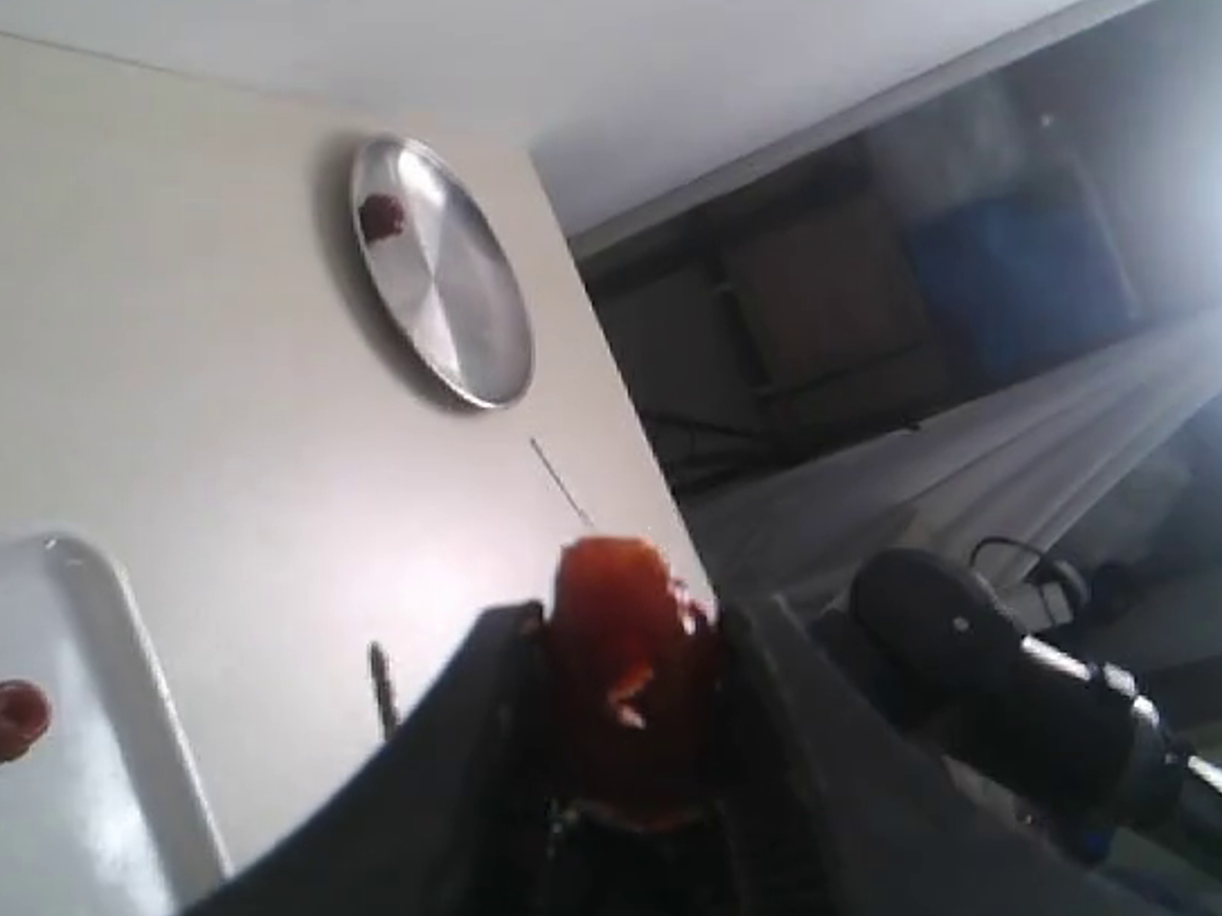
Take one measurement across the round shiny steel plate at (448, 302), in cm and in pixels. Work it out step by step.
Physical size ~ 19.6 cm
Opposite edges: (373, 139), (506, 404)
Apparent size = sqrt((506 - 373)**2 + (404 - 139)**2) = 297 px
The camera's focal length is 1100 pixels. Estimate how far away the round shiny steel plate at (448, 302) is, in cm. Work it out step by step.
Distance from the camera = focal length * physical size / apparent size = 1100 * 19.6 / 297 = 72.6 cm
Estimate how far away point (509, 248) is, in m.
0.90
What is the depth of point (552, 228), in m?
1.00
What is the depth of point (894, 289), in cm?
335.1
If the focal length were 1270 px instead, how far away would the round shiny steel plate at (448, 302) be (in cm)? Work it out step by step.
Distance from the camera = focal length * physical size / apparent size = 1270 * 19.6 / 297 = 83.8 cm
